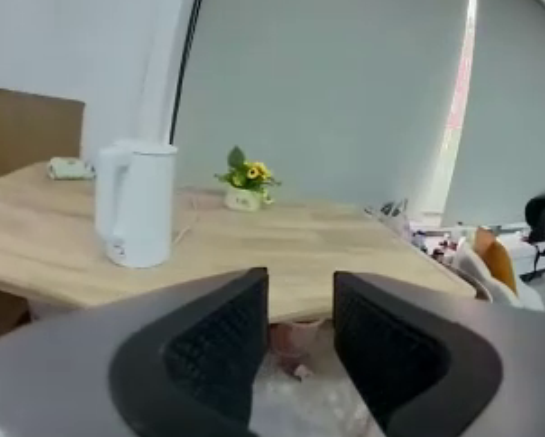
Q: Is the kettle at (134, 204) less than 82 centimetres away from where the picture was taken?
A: Yes
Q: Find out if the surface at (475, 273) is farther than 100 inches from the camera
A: No
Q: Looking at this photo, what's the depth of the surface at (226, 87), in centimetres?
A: 124.8
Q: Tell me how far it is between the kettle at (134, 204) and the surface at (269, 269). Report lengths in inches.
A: 12.7
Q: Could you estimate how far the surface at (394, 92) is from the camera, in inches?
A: 54.2
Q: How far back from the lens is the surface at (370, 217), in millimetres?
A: 1092
